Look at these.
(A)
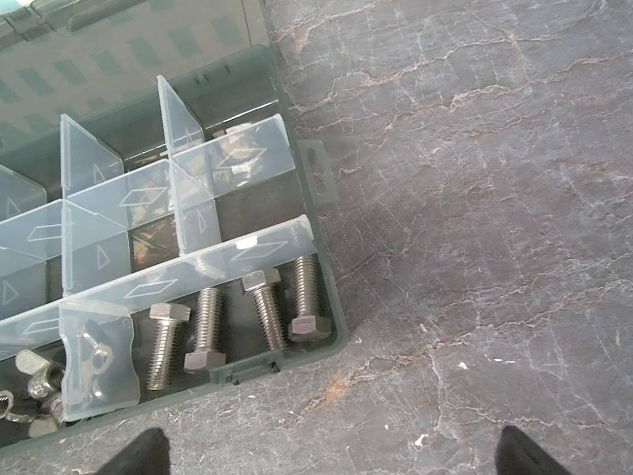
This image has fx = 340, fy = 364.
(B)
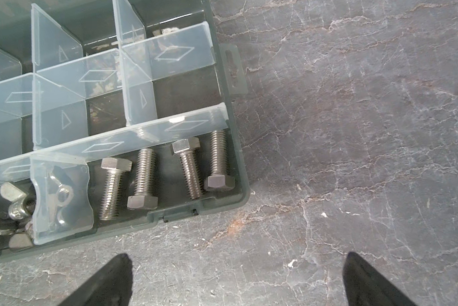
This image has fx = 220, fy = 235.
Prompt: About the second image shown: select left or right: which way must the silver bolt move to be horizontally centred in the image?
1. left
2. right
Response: 2

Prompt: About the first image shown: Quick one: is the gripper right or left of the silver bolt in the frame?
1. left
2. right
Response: 2

